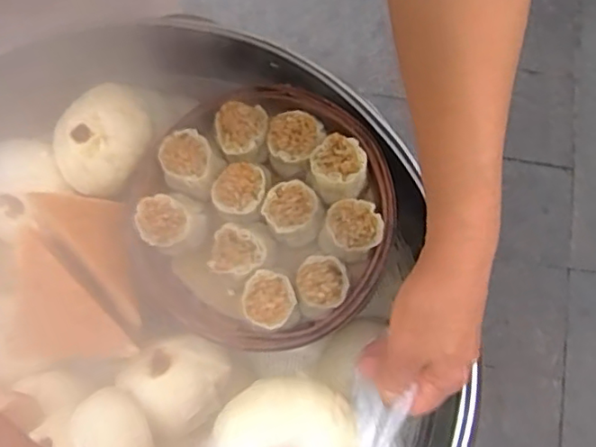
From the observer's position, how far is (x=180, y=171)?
1.426 ft

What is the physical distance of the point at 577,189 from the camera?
1.142 metres

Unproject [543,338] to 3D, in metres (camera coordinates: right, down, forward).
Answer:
(0.455, 0.212, 1.066)

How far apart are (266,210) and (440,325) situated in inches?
6.20

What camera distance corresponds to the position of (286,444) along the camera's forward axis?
1.214 ft

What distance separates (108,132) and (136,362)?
0.612ft

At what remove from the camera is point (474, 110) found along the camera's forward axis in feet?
0.937

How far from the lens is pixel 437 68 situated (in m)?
0.287

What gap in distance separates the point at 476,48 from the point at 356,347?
1.060ft

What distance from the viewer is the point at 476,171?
0.297 metres

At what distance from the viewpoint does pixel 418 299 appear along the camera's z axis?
333 millimetres

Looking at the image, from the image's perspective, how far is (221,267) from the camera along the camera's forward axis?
0.423 m

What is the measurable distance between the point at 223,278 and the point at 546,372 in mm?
818

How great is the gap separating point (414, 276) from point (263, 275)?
0.402 ft

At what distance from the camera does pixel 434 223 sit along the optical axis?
0.322 metres

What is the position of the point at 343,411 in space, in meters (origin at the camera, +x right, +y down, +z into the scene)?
(0.031, 0.125, 0.391)

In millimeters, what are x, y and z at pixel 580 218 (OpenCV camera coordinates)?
(555, -10, 1126)

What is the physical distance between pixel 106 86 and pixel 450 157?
321mm
